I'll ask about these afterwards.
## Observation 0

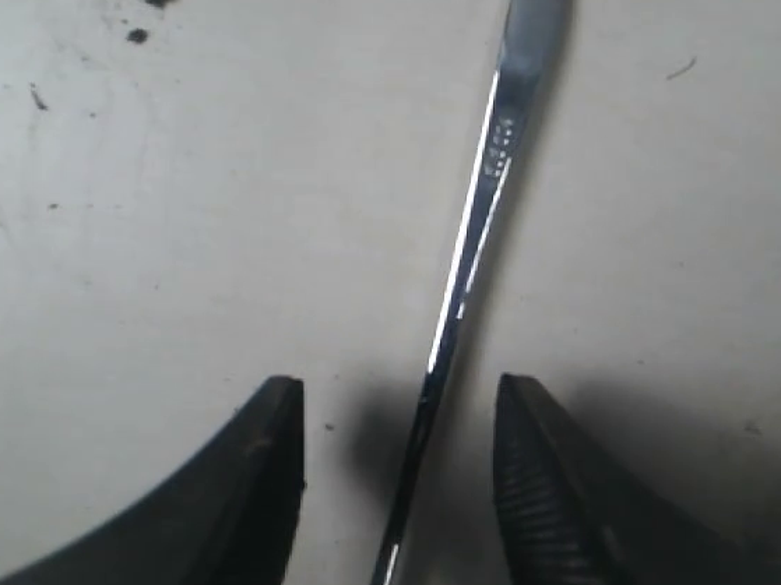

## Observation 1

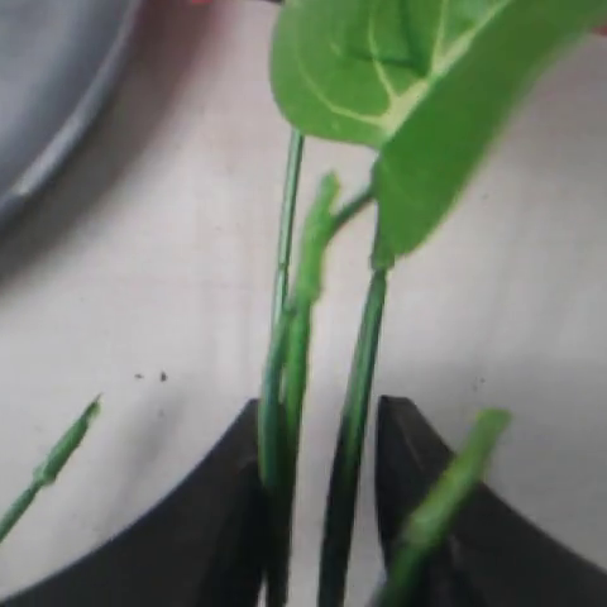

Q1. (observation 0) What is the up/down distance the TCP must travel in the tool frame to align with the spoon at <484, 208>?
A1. Up: 3.0 centimetres

